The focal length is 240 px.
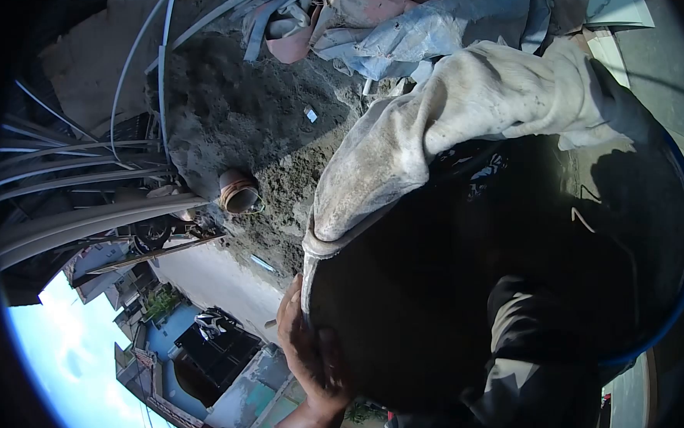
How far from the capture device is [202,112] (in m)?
1.49

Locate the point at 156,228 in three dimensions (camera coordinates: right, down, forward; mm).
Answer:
(-2361, 208, 2338)

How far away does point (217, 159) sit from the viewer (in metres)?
1.76

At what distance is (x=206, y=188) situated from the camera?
6.516 ft

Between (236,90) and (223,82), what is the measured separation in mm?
125

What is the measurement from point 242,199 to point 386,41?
1.68 m

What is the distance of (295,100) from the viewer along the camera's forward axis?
4.254 ft

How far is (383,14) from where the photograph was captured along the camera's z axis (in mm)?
408

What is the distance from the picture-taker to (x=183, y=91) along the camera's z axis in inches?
48.43

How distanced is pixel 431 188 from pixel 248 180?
1656 mm

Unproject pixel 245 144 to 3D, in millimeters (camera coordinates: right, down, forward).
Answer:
(-767, -540, 1724)

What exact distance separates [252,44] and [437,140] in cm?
81.1

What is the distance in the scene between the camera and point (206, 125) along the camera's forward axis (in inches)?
62.29

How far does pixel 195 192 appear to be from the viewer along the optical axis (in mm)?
1967

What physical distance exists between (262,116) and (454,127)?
165.5 cm

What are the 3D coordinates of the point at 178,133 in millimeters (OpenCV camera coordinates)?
(-1385, -651, 1576)

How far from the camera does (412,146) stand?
95 mm
